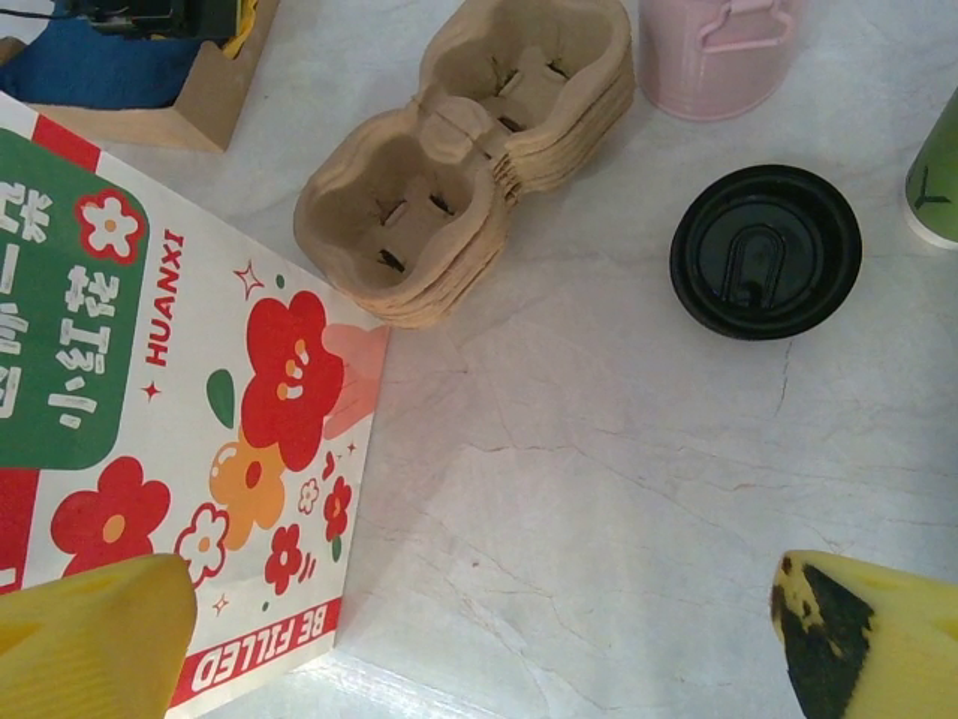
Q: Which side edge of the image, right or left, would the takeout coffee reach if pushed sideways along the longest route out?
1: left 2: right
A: 1
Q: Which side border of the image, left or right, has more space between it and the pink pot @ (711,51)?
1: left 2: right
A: 1
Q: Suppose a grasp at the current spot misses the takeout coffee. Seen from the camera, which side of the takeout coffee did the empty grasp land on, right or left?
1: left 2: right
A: 1
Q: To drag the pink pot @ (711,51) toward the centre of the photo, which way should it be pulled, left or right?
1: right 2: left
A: 2
